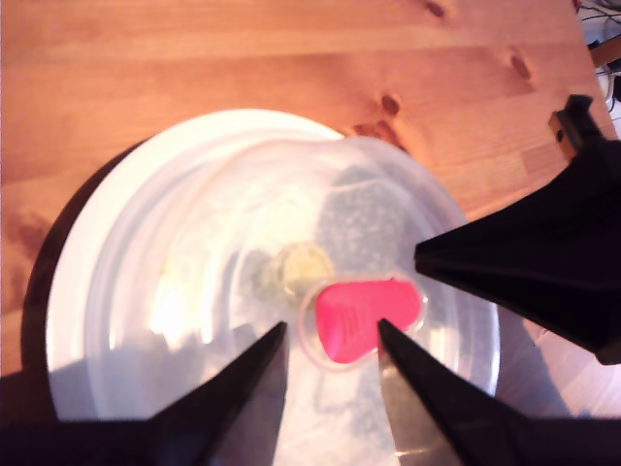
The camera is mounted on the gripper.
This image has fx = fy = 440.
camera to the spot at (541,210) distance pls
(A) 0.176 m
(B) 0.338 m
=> A
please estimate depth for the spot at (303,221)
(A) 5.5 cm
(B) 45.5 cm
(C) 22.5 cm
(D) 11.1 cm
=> C
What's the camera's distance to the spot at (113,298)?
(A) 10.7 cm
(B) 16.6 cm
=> B
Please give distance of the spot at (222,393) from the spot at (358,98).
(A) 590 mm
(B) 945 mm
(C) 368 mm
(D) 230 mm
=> D
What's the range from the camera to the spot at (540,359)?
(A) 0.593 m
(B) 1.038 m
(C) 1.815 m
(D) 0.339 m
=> D
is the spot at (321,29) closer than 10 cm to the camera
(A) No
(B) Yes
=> A
